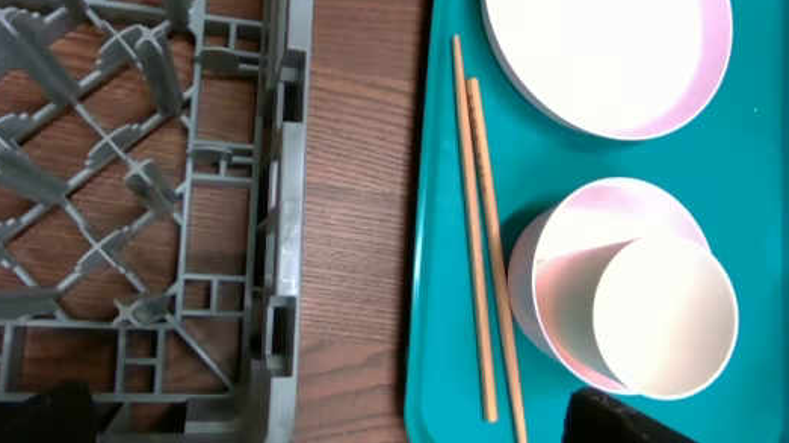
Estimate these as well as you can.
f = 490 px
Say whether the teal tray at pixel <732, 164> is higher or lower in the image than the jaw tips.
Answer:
In the image, the teal tray at pixel <732, 164> appears higher than the jaw tips.
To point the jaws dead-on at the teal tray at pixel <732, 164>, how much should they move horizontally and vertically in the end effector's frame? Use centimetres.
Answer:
In the gripper frame, pointing the fingers straight at the teal tray at pixel <732, 164> calls for a shift of 29.2 centimetres right and 3.8 centimetres down.
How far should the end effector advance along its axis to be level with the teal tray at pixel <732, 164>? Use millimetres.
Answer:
270 millimetres in the pointing direction.
